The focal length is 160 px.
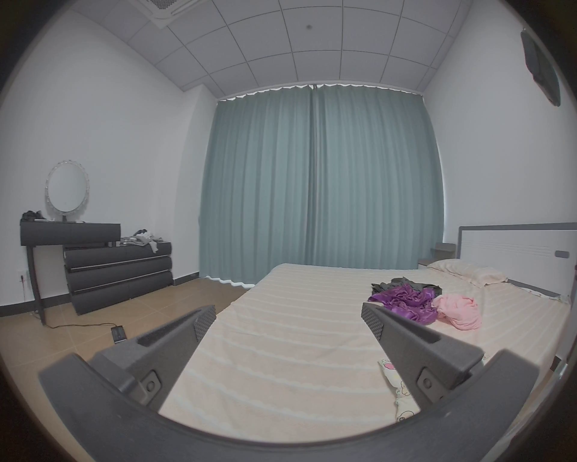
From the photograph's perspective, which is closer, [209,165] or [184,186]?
[184,186]

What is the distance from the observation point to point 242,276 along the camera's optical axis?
198.8cm

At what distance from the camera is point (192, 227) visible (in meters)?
1.93

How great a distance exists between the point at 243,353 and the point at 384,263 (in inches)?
69.58

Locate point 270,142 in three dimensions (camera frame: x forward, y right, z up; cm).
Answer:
(185.1, -21.3, 115.2)

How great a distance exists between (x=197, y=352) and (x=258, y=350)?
6.74 inches

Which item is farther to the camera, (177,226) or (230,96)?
(230,96)

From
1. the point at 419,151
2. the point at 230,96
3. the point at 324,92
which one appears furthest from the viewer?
the point at 230,96

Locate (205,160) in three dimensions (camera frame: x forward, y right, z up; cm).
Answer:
(203.5, -121.7, 105.3)

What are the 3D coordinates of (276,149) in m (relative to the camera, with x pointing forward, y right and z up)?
(1.838, -0.144, 1.031)

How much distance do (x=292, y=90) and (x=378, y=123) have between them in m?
1.29

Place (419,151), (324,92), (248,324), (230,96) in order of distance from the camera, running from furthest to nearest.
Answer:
(230,96) → (324,92) → (419,151) → (248,324)

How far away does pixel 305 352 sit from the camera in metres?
0.37

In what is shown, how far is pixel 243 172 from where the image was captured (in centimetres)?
193.3

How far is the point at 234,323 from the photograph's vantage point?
49.8 centimetres

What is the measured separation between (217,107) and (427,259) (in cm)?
382.0

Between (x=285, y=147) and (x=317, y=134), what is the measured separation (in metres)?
0.43

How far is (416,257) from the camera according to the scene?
155.7 centimetres

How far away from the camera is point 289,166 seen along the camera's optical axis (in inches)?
71.03

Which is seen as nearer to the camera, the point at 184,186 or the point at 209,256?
the point at 184,186

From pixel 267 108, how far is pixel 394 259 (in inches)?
102.12

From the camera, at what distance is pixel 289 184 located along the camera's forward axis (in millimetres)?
1808

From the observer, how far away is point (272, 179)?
6.085 ft
